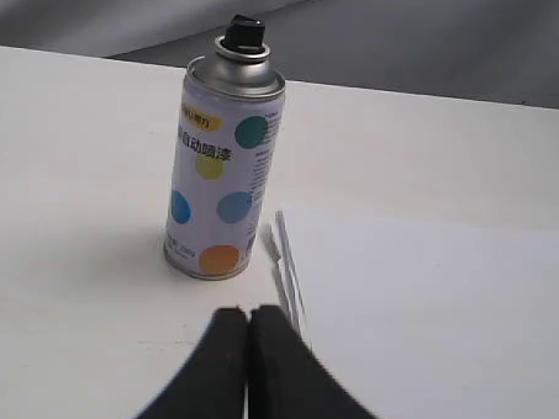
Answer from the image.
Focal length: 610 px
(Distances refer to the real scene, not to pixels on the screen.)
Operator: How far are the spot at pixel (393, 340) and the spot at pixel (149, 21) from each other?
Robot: 25.8 inches
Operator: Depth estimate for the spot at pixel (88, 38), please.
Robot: 33.9 inches
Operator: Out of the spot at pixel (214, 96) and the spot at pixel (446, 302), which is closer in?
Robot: the spot at pixel (214, 96)
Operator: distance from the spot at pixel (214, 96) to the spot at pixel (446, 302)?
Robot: 8.4 inches
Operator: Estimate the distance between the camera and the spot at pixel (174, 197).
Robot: 14.6 inches
